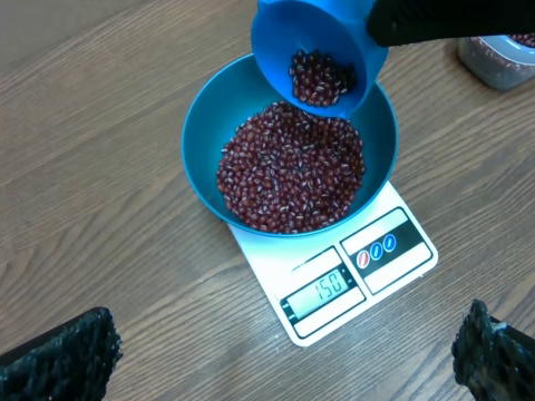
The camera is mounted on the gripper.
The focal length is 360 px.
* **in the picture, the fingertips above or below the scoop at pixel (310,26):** Below.
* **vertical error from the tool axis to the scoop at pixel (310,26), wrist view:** Up by 7.1 cm.
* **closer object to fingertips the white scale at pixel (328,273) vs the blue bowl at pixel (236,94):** The white scale.
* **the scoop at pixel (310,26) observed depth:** 21.9 cm.
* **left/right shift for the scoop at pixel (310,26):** Right by 1.1 cm.
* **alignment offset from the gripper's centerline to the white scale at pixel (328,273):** Right by 3.1 cm, down by 12.7 cm.
